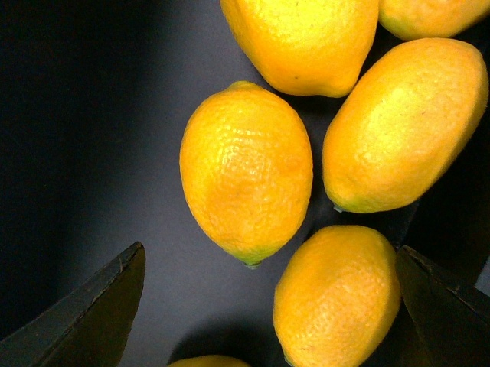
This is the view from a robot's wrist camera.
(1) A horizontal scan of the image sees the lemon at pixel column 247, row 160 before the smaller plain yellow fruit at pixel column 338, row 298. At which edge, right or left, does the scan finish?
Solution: right
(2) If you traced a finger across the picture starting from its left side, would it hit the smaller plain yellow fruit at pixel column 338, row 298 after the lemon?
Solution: yes
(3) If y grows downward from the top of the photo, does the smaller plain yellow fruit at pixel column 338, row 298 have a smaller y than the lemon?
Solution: no
